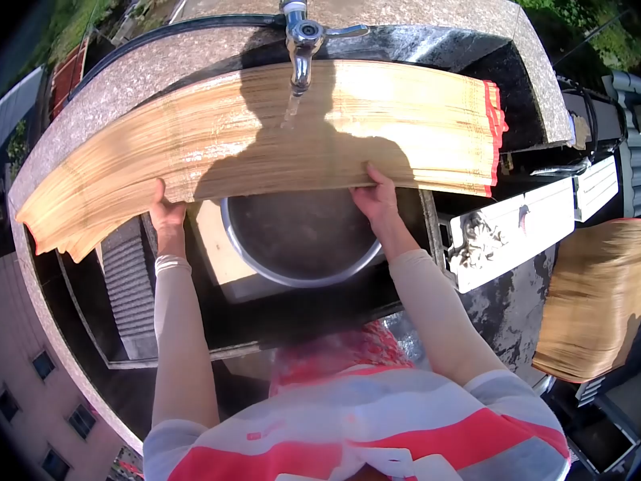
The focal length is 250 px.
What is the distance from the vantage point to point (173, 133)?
0.385 meters

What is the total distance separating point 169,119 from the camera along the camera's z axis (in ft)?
1.197

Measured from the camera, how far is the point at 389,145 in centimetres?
43.5

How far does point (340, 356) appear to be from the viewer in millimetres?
488

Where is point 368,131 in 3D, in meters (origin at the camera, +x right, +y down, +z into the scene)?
(0.089, -0.204, 0.424)

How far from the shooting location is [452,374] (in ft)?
0.748

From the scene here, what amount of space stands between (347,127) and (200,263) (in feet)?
1.674

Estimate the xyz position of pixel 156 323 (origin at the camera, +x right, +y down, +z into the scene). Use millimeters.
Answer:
(-251, 125, 300)

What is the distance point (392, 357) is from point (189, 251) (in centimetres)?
59.7

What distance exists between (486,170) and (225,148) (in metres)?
0.524

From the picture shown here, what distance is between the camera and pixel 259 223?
1.752 ft

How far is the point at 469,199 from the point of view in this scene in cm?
169.4

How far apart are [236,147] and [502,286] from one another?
167.4 cm

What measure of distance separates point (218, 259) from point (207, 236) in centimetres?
6.9

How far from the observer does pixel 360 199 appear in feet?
1.546

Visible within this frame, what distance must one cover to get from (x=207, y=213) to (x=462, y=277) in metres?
0.752

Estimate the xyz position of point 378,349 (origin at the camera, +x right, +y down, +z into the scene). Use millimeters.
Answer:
(132, 254, 522)

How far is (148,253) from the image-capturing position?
52.4 centimetres
